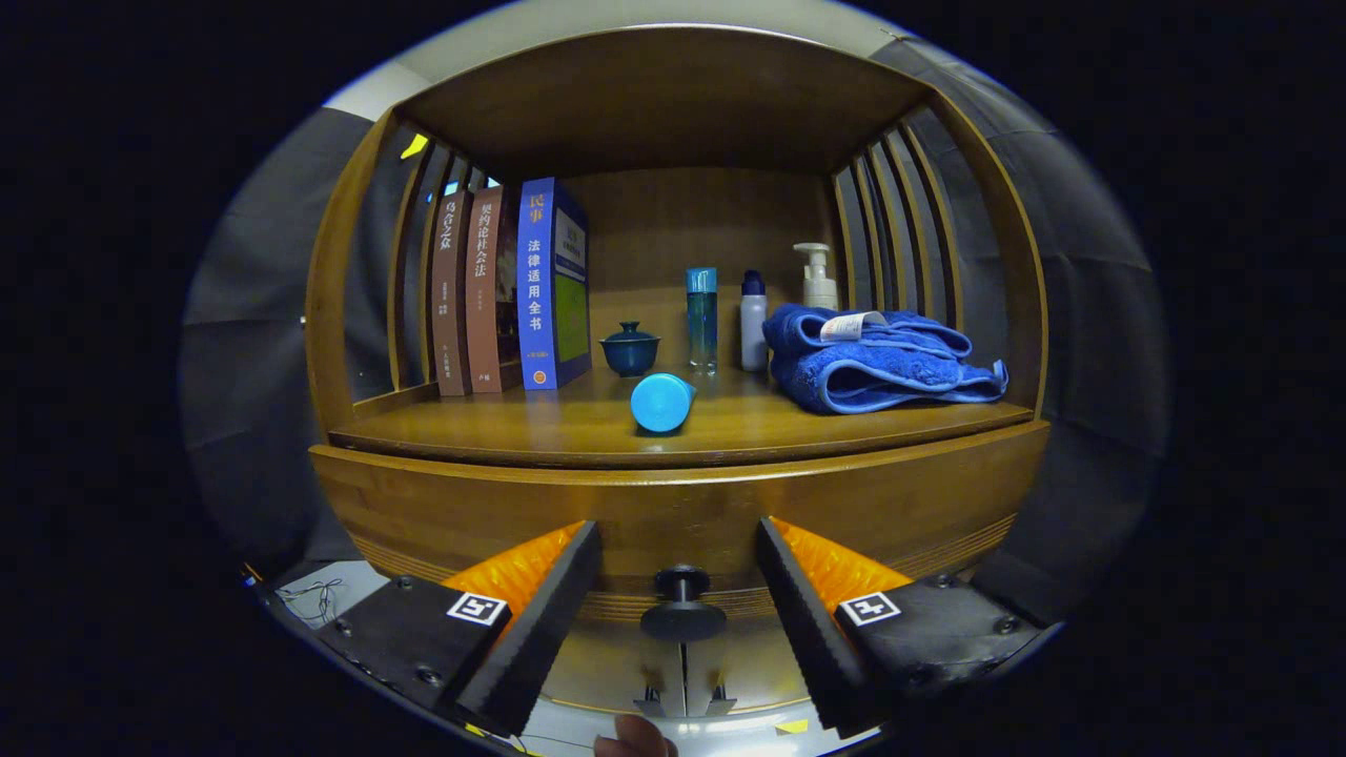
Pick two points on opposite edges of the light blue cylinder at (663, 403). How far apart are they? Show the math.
Physical size ≈ 3.1 cm
Opposite edges: (632, 392), (688, 412)
Size in pixels = √((688 - 632)² + (412 - 392)²) = 59 px
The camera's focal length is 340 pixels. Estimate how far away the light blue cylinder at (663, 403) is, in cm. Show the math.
Distance from the camera = focal length × physical size / size in pixels = 340 × 3.1 / 59 = 17.9 cm
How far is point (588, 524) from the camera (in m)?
0.127
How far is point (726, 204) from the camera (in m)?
0.437
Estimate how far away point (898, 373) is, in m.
0.192
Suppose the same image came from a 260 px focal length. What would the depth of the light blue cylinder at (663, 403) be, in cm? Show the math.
Distance from the camera = focal length × physical size / size in pixels = 260 × 3.1 / 59 = 13.7 cm
